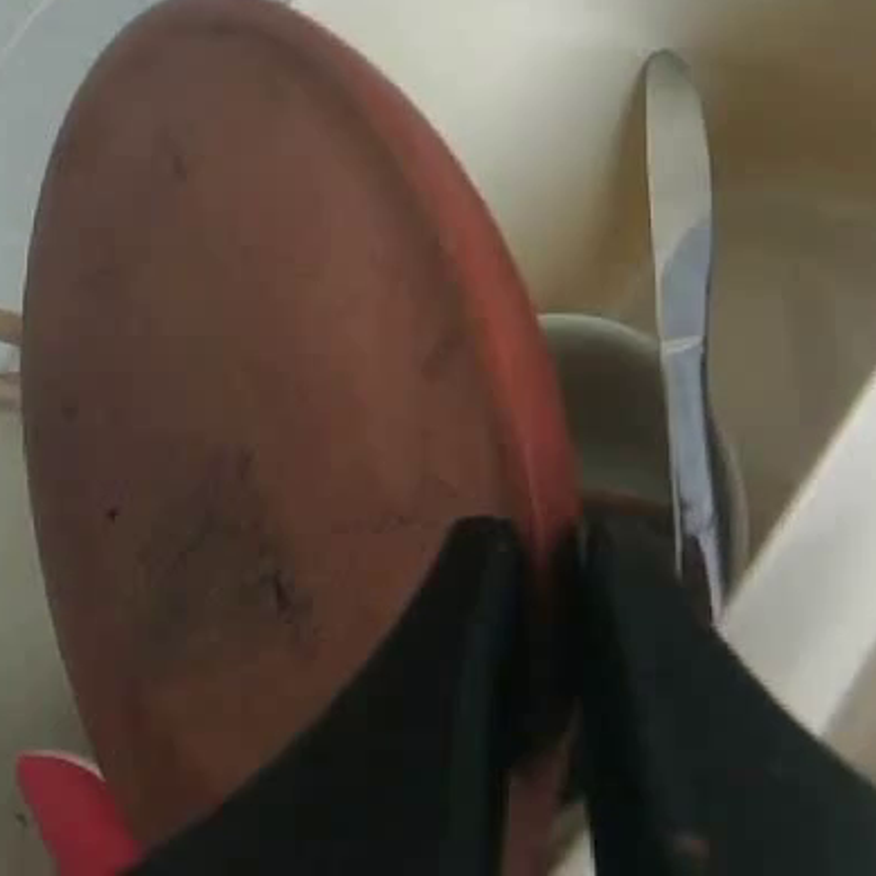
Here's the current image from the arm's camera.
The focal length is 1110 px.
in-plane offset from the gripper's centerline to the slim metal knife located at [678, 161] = right by 3.7 centimeters and up by 0.4 centimeters
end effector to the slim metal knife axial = 18.6 centimeters
